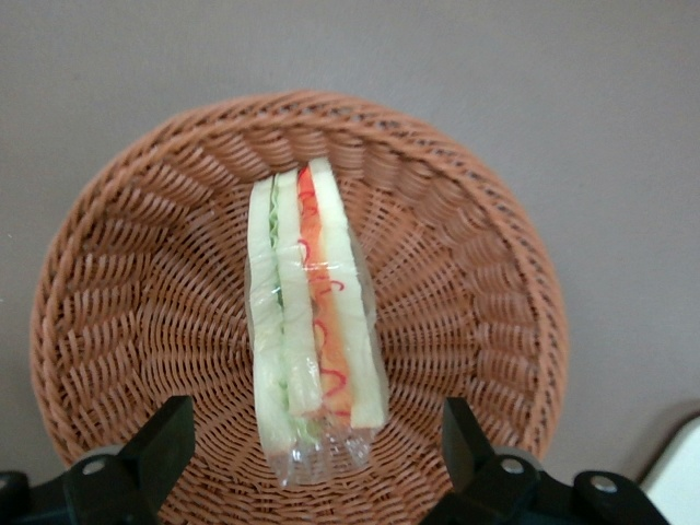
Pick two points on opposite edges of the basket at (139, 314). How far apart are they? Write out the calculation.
Physical size ≈ 28.1 cm
Opposite edges: (34, 307), (562, 307)
Size in pixels = 562 − 34 = 528 px
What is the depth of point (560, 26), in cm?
25.7
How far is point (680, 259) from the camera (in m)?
0.28
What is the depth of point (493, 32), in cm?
25.7
